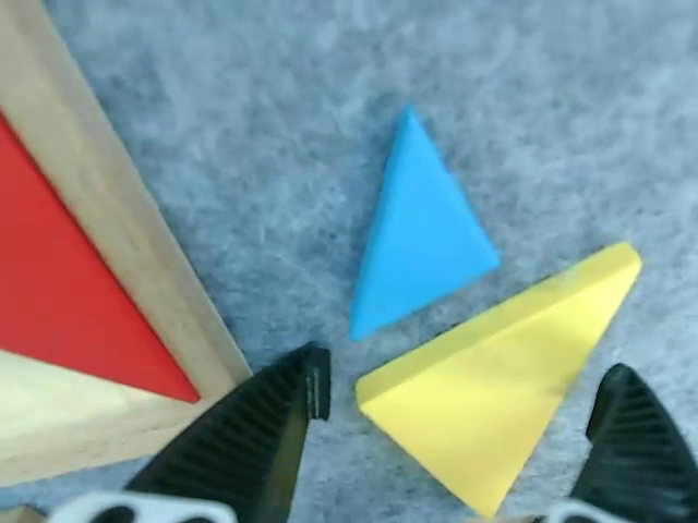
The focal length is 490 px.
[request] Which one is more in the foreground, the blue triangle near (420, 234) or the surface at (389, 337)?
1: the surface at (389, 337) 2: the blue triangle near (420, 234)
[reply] 2
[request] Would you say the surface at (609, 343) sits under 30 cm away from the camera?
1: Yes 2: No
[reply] 1
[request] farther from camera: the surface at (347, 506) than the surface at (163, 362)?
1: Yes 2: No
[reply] 1
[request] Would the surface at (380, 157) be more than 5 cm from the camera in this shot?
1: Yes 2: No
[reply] 1
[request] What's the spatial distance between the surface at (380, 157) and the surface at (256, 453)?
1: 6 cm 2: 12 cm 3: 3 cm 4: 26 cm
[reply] 1
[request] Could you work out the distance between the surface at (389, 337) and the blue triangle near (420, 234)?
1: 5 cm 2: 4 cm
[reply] 2
